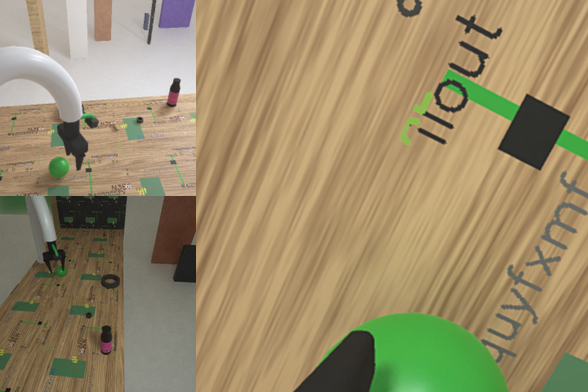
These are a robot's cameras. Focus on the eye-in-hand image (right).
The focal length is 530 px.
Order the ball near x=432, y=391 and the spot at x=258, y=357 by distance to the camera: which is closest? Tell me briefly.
The ball near x=432, y=391 is closest.

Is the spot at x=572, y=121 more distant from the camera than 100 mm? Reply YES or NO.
YES.

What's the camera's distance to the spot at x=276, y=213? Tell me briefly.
About 192 mm.

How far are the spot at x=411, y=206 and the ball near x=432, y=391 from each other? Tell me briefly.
66 mm or so.

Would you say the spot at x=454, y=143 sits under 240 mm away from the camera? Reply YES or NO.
YES.

